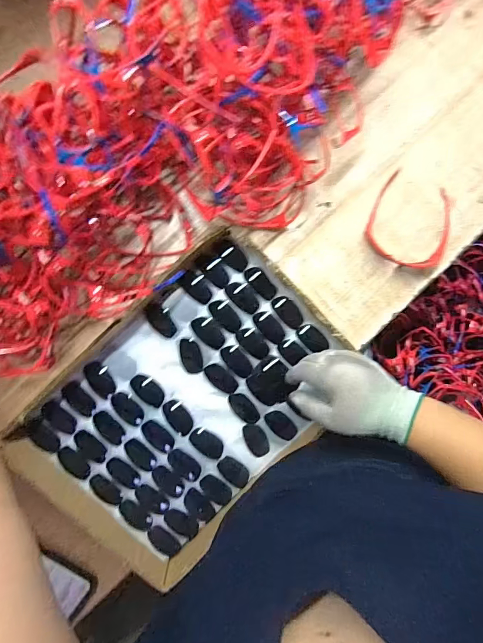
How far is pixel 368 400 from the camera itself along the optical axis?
16.31 inches

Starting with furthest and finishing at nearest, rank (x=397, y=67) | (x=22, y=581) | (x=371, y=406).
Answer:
(x=397, y=67) > (x=371, y=406) > (x=22, y=581)

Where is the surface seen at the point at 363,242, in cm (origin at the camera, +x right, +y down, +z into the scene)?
(19.4, -12.4, 59.9)

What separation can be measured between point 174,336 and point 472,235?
0.497 meters

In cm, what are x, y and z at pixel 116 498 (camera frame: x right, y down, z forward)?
(-17.8, 25.9, 60.2)

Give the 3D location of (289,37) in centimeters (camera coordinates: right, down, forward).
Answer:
(5.3, -29.9, 40.6)

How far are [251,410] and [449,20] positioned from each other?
0.682 m

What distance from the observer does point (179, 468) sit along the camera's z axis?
26.45 inches

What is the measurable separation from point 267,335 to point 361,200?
257 millimetres

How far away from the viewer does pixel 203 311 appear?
0.583 meters

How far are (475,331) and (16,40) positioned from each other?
99.3 centimetres

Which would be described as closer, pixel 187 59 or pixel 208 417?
pixel 187 59

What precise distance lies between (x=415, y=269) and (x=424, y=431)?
1.014ft

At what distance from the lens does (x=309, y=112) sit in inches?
17.35

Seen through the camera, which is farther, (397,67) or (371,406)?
(397,67)

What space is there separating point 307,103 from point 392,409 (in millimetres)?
350

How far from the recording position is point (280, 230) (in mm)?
595

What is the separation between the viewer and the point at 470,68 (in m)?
0.589

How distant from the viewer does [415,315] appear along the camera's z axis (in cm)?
87.7

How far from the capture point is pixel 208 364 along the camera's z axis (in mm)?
589

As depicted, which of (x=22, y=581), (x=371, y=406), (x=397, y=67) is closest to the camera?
(x=22, y=581)

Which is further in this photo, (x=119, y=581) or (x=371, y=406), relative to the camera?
(x=119, y=581)

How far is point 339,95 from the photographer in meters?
0.559
